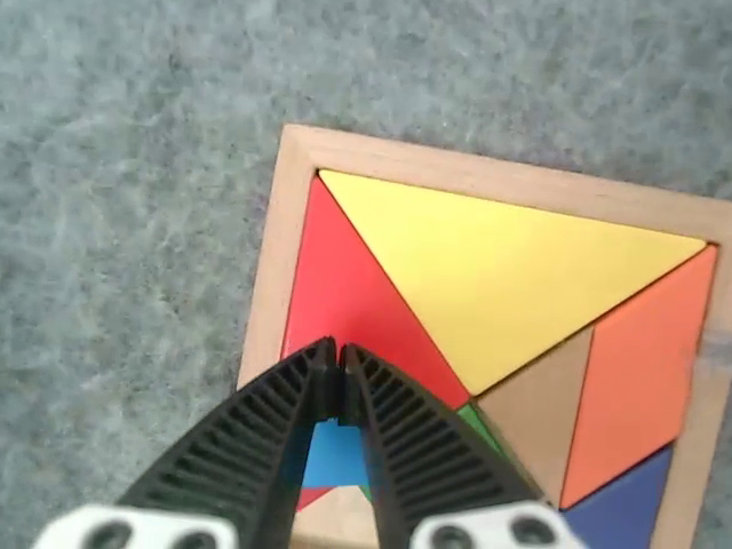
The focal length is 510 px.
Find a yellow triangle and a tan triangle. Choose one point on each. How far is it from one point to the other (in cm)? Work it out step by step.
Yellow triangle: at (499, 279), depth ~ 13.8 cm
Tan triangle: at (532, 406), depth ~ 13.9 cm
Difference in the image plane ~ 3.5 cm
Depth difference = 13.9 - 13.8 = 0.1 cm
Distance = sqrt(difference in the image plane**2 + depth difference**2) = sqrt(3.5**2 + 0.1**2) = 3.5 cm
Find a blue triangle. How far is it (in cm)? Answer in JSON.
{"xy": [615, 517], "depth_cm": 13.9}
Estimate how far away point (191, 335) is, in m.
0.146
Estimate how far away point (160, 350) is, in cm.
14.7
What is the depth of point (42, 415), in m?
0.148
